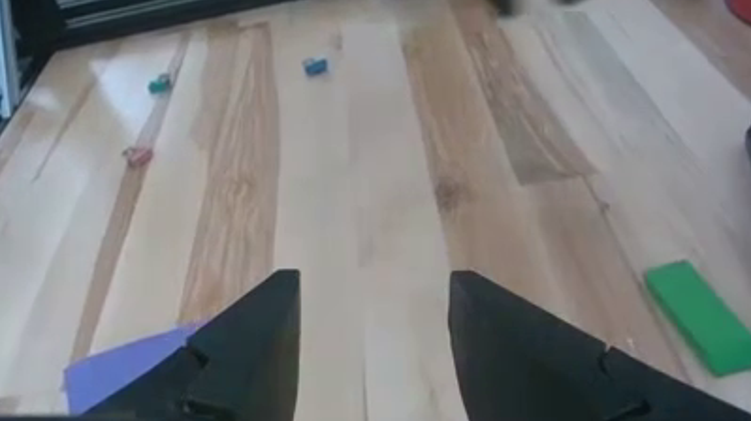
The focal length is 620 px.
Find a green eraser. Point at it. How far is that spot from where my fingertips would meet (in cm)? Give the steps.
Where the fingertips would meet: at (378, 290), depth ≈ 10.9 cm
Green eraser: at (719, 337), depth ≈ 22.8 cm
Ahead = object depth - fingertip depth = 22.8 - 10.9 = 11.9 cm
Right of the fingertips ≈ 14.0 cm
Down from the fingertips ≈ 3.8 cm
Distance = √(ahead² + right² + down²) = √(11.9² + 14.0² + 3.8²) = 18.8 cm
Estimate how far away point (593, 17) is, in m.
0.42
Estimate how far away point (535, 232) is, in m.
0.29
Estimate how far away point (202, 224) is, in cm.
34.9
